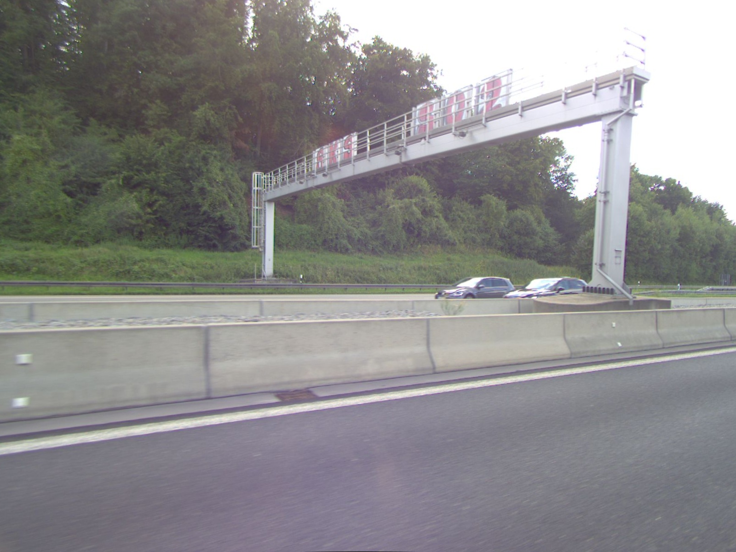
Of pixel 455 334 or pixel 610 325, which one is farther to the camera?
pixel 610 325

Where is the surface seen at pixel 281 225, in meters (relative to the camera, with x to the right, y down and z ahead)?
(-8.94, -5.02, 46.80)

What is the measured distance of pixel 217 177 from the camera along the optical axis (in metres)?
42.4

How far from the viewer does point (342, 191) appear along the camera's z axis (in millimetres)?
63053

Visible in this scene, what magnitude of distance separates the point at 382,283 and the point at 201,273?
578 inches

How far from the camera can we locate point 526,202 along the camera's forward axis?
75.6m

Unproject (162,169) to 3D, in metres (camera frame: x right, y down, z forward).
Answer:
(-18.71, -9.27, 41.12)

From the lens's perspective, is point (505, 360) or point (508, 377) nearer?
point (508, 377)

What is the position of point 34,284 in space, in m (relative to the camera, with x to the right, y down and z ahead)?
(-8.61, 0.21, 11.60)

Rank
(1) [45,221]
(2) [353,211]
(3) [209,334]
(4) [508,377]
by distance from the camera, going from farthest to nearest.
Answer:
1. (2) [353,211]
2. (1) [45,221]
3. (4) [508,377]
4. (3) [209,334]

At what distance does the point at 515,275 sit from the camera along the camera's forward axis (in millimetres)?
54476

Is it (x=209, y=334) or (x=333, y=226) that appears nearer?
(x=209, y=334)

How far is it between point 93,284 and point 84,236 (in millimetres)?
12397

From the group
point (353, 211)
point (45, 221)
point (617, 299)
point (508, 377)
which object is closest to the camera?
point (508, 377)

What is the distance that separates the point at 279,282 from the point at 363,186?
35.0 metres

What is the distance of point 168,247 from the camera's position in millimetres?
37286

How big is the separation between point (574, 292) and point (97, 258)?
30.3m

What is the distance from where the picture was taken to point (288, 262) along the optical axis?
38.5m

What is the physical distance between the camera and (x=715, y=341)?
464 inches

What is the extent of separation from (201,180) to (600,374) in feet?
131

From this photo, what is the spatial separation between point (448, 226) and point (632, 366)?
53709 millimetres

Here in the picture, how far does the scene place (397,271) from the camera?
146 ft

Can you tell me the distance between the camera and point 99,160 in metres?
40.9
